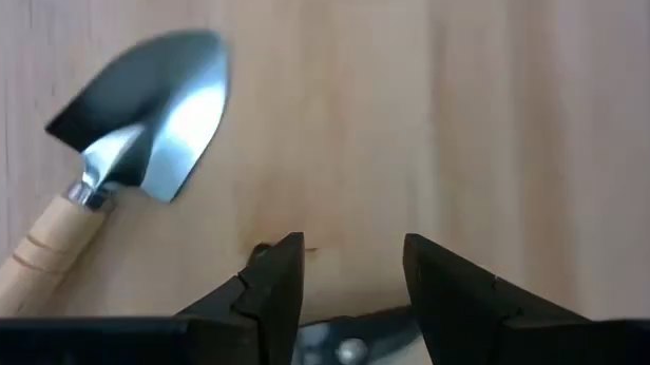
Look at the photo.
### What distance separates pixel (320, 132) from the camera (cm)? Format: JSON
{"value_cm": 15.8}

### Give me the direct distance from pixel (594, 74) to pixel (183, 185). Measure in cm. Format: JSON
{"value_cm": 22.4}

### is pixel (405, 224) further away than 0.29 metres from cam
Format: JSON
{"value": false}

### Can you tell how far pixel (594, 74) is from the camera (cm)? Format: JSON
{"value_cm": 18.9}

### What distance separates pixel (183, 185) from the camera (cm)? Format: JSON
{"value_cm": 14.6}

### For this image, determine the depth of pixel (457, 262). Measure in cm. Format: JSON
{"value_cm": 8.3}

